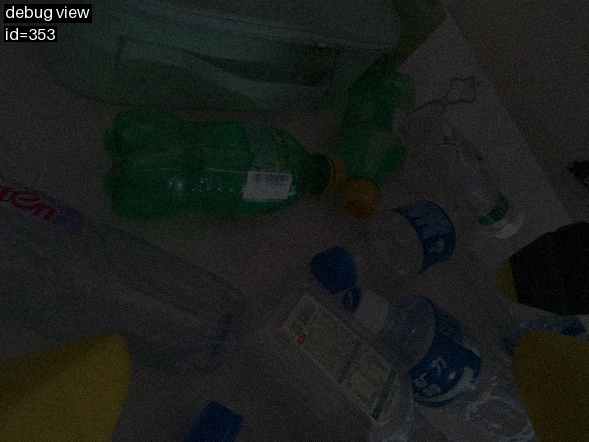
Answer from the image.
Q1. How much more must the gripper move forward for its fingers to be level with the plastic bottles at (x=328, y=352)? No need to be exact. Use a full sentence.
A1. The plastic bottles at (x=328, y=352) lies ahead of the gripper tips, along the gripper axis, by 3 inches.

